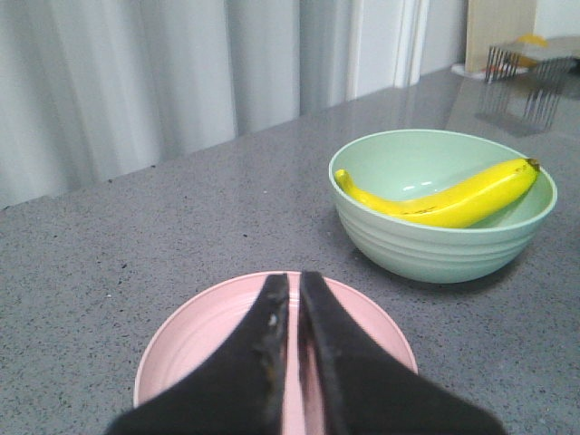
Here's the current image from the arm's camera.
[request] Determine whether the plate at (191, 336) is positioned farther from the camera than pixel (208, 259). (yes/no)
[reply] No.
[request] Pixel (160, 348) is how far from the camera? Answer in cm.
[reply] 34.1 cm.
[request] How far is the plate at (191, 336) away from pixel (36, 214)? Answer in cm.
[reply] 29.4 cm.
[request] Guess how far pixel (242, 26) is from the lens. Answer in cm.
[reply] 66.8 cm.
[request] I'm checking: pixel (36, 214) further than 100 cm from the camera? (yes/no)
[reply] No.
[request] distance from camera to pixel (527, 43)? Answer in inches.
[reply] 39.2 in.
